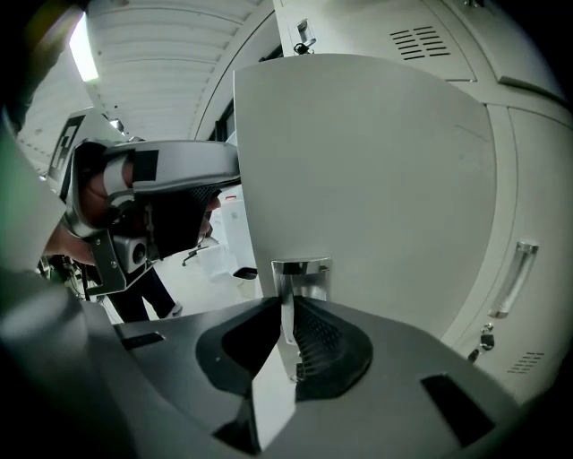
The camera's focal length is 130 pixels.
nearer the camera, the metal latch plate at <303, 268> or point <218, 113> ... metal latch plate at <303, 268>
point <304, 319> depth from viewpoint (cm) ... 8.8
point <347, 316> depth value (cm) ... 6.9
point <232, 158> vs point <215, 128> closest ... point <232, 158>
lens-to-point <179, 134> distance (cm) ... 251.4
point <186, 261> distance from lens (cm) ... 189.5
